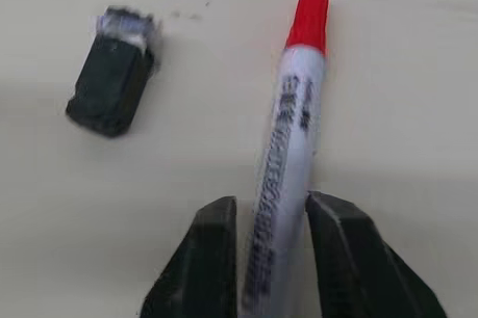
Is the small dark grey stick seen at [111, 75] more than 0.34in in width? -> Yes
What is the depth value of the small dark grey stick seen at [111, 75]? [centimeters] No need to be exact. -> 12
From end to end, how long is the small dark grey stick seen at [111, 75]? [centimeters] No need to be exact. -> 4
